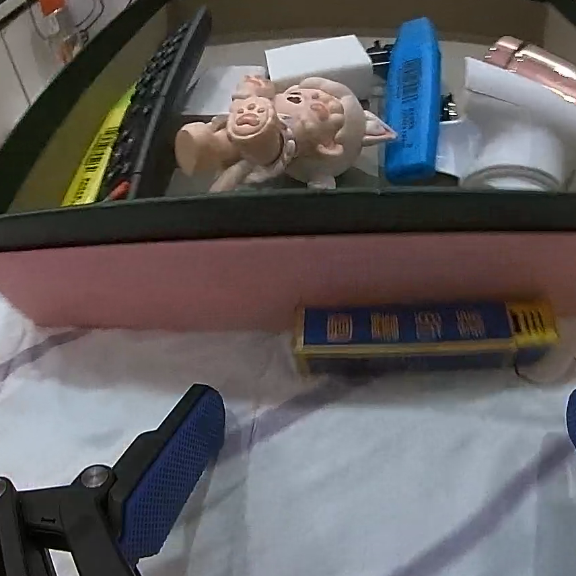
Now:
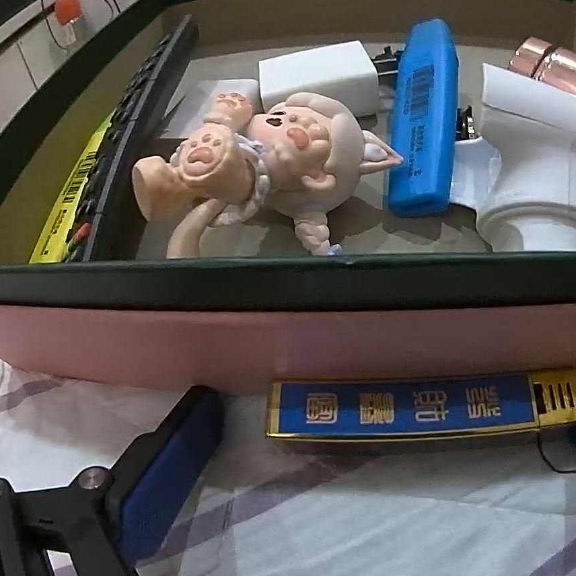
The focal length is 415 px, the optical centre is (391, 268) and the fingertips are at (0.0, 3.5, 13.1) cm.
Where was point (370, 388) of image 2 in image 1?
[379, 311]
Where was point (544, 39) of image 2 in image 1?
[517, 36]
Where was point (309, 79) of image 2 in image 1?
[313, 67]
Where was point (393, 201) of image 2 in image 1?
[389, 170]
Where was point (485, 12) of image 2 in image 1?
[465, 11]
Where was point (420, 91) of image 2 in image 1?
[410, 79]
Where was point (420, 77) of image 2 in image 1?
[410, 67]
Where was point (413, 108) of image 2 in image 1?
[404, 93]
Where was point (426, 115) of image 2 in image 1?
[415, 99]
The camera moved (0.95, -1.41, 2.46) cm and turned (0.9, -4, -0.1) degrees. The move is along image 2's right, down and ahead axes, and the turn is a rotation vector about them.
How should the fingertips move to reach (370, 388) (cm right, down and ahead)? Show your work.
In image 1: (379, 311)
Lens distortion: small
With the camera's turn undone = (379, 311) rotated by (-0.9, 4, 0.1) degrees = (408, 318)
Parallax in y = 318 - 388 = -70 px
Pixels from centre = 318 - 268 = 50 px
Depth = (focal length · move down - pixels from centre · move ahead) / parallax = (415 · (-1.41) - 50 · 2.46) / (-70) = (-585.15 - 123) / (-70) = -708.15 / (-70) = 10.1 cm
Right of the camera = (x - centre x) · depth / focal length = (370 - 391) · 10.1 / 415 = -0.5 cm
Down from the camera = (y - centre y) · depth / focal length = (388 - 268) · 10.1 / 415 = 2.9 cm
From the fingertips = (right, down, depth) - fingertips = (-0.5, 2.9, 10.1) - (0.0, 3.5, 13.1) = (-0.5, -0.6, -3.0) cm
Would the fingertips close on that exact spot? maybe
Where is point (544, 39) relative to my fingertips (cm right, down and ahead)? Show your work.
In image 1: (517, 36)
Lens distortion: too large to triangulate
Depth by eye ≈ 22.9 cm
Right of the camera ≈ 10.0 cm
Down from the camera ≈ -15.0 cm
From the fingertips = (right, down, depth) - fingertips = (10.0, -15.0, 22.9) - (0.0, 3.5, 13.1) = (10.0, -18.5, 9.8) cm
Would the fingertips close on that exact spot? no
